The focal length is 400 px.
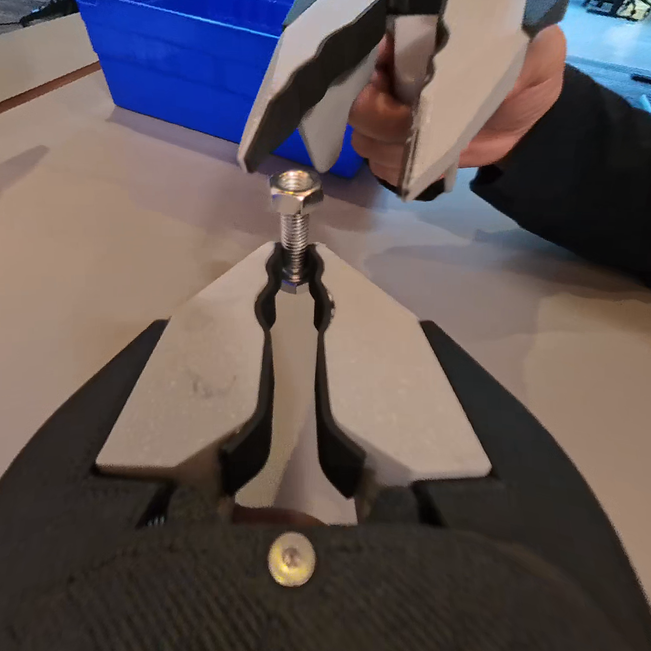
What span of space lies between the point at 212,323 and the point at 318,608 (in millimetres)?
60

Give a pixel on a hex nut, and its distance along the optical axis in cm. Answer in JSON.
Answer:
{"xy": [294, 189], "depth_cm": 11.7}

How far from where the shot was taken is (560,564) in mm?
59

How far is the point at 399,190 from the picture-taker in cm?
10.5

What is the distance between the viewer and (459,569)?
54mm

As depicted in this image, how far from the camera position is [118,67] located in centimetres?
33.6

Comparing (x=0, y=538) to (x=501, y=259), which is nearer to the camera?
(x=0, y=538)

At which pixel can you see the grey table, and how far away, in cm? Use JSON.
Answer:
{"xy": [27, 271], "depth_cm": 23.4}

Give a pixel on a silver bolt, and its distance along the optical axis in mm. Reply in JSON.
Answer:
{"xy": [294, 236], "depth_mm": 126}

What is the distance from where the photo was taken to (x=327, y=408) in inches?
3.01

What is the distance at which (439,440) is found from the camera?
0.07 metres

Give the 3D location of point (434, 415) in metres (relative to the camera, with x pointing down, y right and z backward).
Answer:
(0.016, 0.020, -0.077)

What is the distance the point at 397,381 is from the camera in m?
0.08

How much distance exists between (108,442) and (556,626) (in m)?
0.07

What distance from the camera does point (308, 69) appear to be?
12.7cm

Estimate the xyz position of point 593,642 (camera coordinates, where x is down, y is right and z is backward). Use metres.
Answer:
(0.034, 0.029, -0.050)

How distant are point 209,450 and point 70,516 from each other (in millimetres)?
21

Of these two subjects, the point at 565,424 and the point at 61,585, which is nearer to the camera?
the point at 61,585

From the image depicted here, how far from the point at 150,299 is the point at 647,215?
1.014ft
